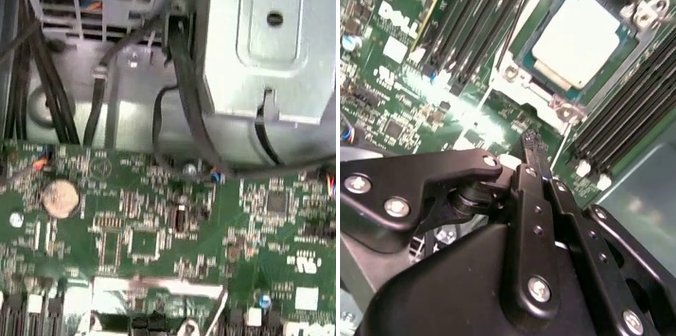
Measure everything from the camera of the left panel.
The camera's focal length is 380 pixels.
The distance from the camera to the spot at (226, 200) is 22 cm.
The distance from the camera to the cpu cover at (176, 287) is 21 cm.
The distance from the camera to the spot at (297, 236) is 23 cm.
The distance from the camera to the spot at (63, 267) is 20 cm.
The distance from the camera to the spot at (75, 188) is 20 cm.
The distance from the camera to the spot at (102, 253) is 21 cm.
